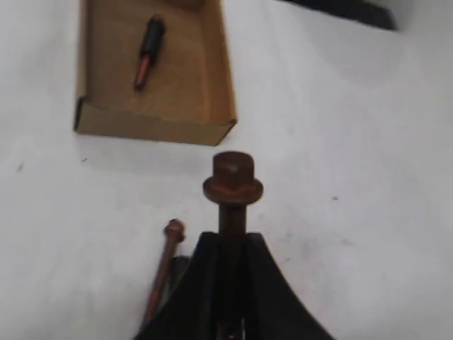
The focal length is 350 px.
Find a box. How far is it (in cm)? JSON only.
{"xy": [185, 105], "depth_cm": 33.4}
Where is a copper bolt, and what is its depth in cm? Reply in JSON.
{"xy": [173, 230], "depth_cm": 26.3}
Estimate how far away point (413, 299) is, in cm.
34.8
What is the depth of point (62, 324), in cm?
22.2
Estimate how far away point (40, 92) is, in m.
0.269
